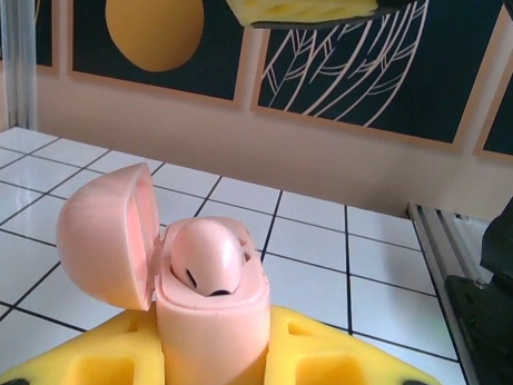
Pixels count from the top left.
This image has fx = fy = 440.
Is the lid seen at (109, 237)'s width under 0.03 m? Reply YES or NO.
YES.
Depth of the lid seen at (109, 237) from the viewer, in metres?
Around 0.072 m.
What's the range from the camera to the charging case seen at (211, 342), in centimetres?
7.0 cm, roughly.
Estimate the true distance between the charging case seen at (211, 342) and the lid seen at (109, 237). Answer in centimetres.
Close to 2.4 cm.
